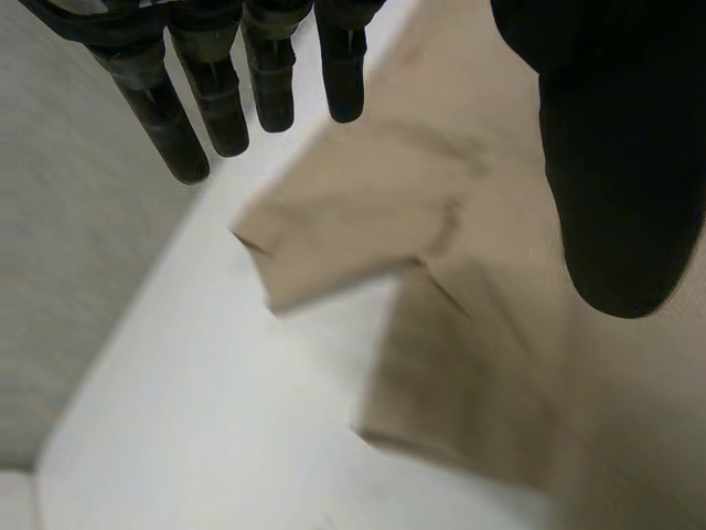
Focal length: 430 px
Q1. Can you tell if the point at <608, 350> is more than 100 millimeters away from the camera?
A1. Yep.

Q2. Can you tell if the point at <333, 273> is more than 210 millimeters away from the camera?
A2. Yep.

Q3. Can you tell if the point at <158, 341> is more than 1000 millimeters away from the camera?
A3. Nope.

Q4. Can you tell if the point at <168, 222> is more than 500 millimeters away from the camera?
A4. Yep.

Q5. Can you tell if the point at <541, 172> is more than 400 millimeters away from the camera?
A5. Nope.

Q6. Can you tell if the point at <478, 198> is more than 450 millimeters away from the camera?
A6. Nope.

